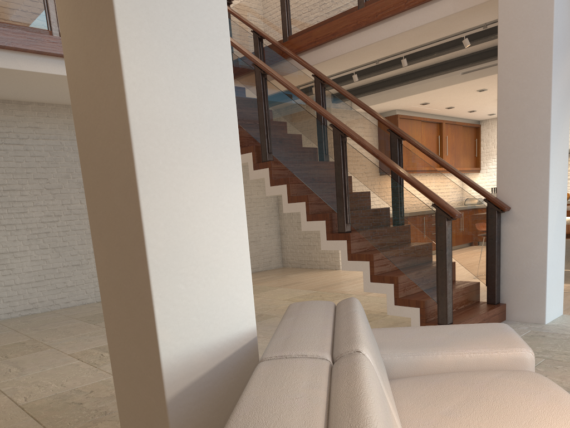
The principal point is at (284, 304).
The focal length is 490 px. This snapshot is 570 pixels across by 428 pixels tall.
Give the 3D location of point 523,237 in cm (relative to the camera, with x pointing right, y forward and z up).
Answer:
(212, 431, 59)

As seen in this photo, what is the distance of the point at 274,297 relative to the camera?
21.8ft

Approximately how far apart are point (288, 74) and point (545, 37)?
2.93 m

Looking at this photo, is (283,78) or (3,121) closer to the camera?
(283,78)

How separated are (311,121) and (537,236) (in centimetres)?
228

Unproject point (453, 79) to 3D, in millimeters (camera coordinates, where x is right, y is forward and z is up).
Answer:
(2547, 7316, 3382)

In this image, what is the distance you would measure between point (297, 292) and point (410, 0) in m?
3.69

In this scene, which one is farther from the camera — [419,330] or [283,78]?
[283,78]

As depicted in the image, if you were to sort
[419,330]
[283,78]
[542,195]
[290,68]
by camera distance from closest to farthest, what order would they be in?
[419,330] < [542,195] < [283,78] < [290,68]

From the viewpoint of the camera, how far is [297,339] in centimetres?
168

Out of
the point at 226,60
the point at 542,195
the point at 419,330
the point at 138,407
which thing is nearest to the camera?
the point at 226,60

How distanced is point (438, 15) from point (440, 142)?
18.9ft

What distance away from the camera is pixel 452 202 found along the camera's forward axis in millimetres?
4677

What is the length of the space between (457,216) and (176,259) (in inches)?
105

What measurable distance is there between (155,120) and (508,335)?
6.06ft

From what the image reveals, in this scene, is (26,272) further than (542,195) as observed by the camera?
Yes

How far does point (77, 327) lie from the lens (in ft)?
18.7

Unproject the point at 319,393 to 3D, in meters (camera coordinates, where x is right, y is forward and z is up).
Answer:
(0.08, 1.20, -0.22)

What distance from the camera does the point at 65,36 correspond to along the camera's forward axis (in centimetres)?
177

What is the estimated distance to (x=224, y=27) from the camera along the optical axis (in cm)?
177

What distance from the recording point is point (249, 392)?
124 cm

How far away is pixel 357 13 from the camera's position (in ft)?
17.3

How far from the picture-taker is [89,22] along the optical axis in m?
1.62
